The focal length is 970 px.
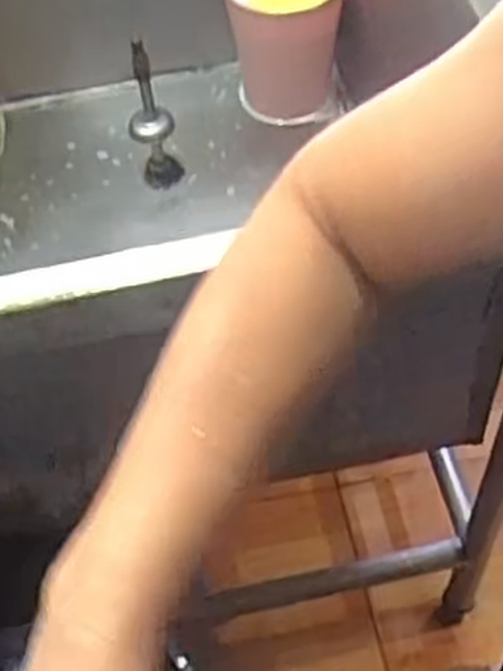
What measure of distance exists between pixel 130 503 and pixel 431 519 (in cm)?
121.5

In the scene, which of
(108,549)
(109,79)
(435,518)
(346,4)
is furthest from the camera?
(435,518)

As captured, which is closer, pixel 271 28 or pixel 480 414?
pixel 480 414

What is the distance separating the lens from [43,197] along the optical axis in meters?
1.255

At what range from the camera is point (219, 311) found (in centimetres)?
40.5

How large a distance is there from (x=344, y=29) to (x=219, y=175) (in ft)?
0.791

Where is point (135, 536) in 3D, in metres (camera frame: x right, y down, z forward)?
(-0.045, 0.079, 0.382)

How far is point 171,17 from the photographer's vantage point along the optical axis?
1343 millimetres

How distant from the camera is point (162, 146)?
4.122 feet

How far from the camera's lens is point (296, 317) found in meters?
0.398

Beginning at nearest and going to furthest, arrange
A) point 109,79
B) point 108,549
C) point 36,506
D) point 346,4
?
point 108,549 < point 36,506 < point 346,4 < point 109,79

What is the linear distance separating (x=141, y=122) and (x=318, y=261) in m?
0.840

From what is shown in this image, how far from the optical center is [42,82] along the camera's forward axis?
1.355m

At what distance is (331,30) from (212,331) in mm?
886

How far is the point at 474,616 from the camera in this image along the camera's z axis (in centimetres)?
137.7

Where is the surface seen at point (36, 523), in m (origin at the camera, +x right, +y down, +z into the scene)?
(-0.208, 0.181, 0.938)

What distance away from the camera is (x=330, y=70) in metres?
1.256

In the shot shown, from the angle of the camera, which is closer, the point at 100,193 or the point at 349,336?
the point at 349,336

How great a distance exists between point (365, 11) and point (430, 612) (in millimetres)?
854

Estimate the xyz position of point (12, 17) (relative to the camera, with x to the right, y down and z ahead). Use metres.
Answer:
(-0.318, -0.422, 1.263)

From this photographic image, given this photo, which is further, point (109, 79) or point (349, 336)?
point (109, 79)

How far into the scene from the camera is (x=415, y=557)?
1217 millimetres

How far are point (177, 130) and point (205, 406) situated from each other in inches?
36.48
